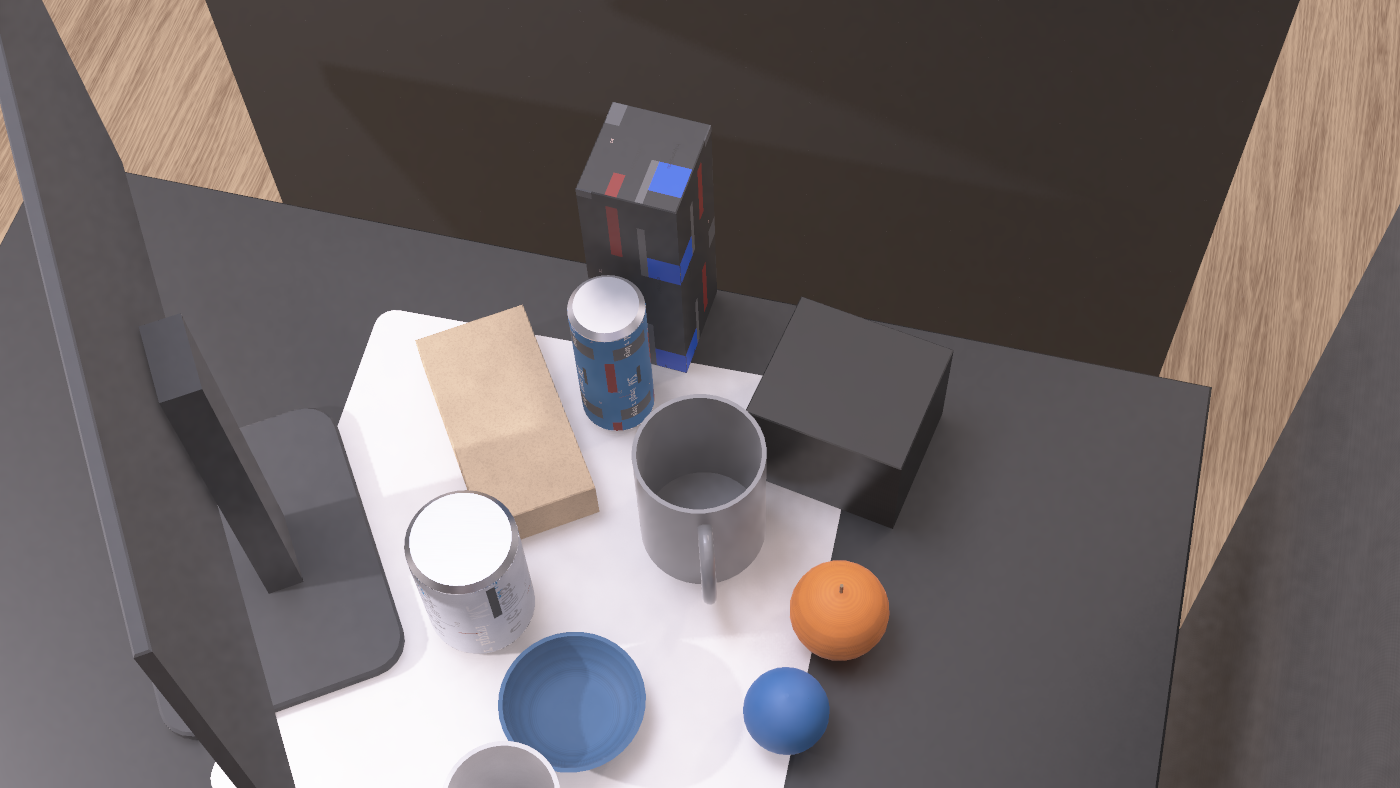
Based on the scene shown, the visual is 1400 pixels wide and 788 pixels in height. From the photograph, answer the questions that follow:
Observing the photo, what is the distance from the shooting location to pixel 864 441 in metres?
1.234

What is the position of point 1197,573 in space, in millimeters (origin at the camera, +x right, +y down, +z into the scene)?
(559, 202, 2073)

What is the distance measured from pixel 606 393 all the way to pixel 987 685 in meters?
0.330

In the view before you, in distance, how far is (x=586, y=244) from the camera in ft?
4.130

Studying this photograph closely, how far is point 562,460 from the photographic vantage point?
1292 mm

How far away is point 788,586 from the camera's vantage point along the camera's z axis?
4.210 ft

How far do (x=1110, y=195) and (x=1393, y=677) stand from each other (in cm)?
79.0

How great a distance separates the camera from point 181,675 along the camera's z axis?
81.7cm

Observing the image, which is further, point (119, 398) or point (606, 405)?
point (606, 405)

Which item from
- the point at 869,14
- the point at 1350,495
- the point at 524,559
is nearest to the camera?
the point at 1350,495

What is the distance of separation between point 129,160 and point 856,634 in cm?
153.2

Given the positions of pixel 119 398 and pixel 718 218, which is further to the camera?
pixel 718 218

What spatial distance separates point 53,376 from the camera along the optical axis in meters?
1.386

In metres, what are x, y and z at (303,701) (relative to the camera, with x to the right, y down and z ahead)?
(-0.268, 0.208, 1.247)

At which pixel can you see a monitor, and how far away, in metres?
(188, 455), 1.111 metres

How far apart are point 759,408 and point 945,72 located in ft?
1.486

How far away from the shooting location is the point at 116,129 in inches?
95.57

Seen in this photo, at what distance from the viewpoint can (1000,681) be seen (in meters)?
1.246
